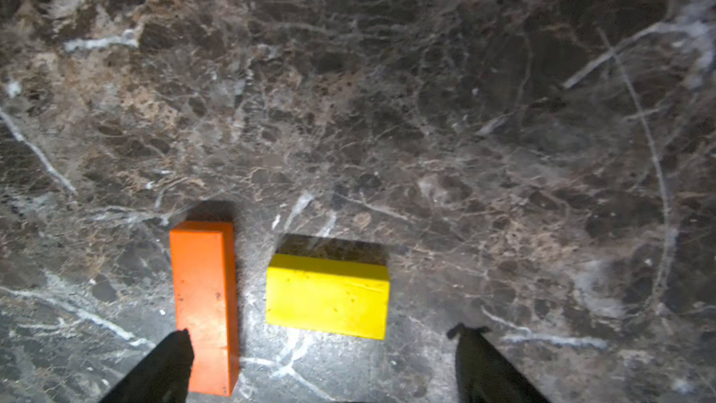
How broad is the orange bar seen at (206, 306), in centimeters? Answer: A gripper closing on the orange bar seen at (206, 306) needs an opening of about 3.2 centimeters.
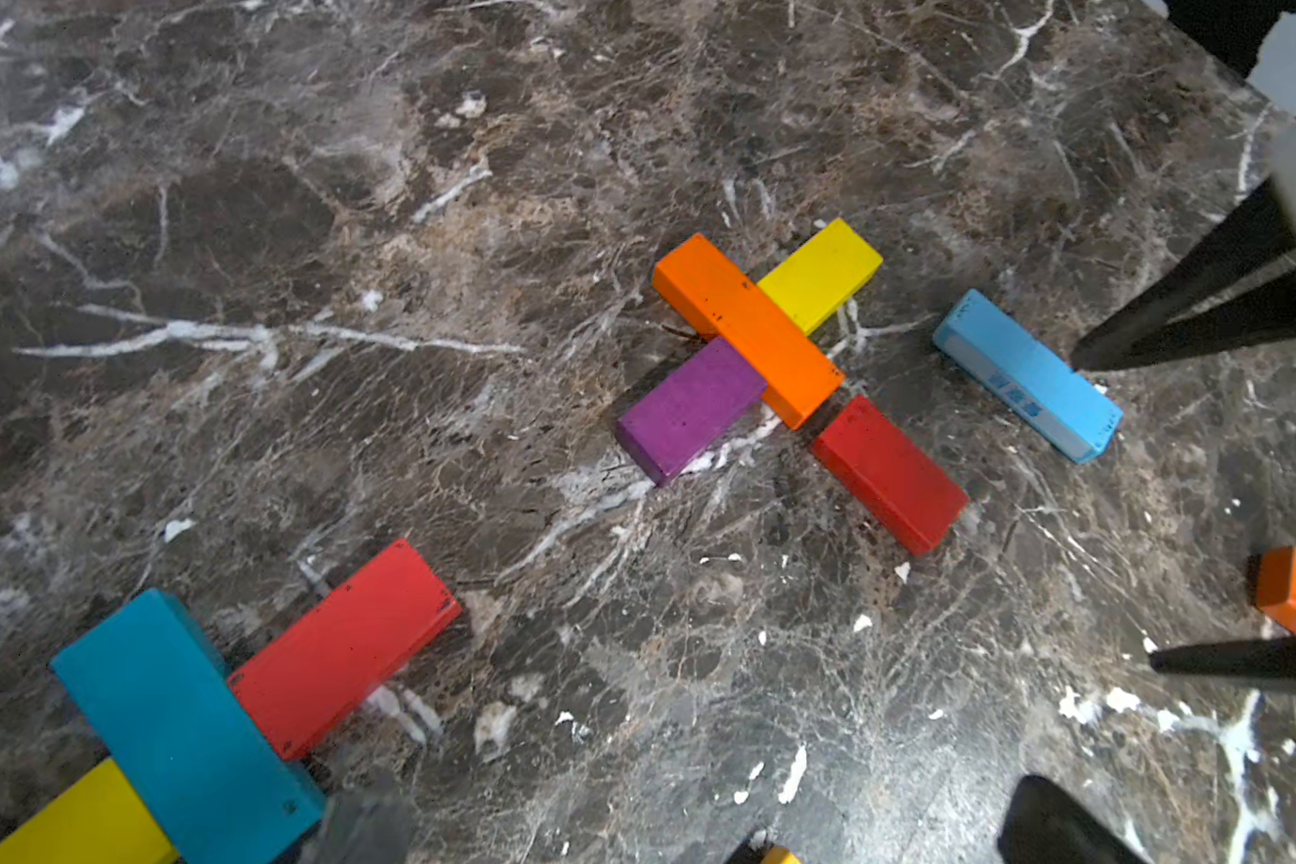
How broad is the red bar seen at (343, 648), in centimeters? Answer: A gripper closing on the red bar seen at (343, 648) needs an opening of about 3.0 centimeters.
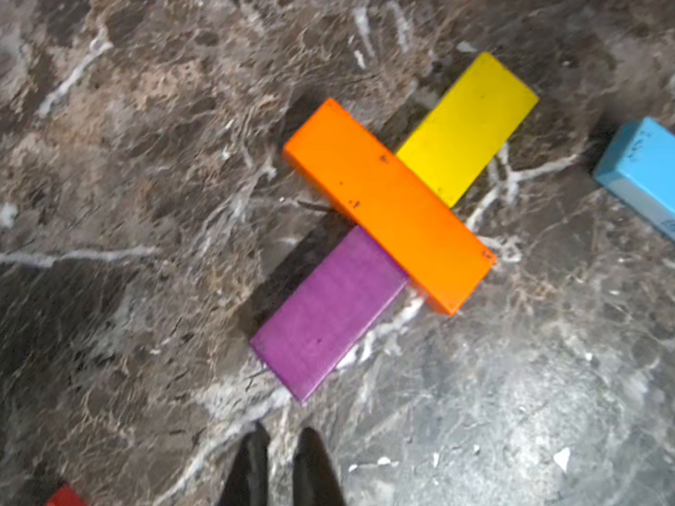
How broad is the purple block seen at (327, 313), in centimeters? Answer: A gripper closing on the purple block seen at (327, 313) needs an opening of about 2.9 centimeters.
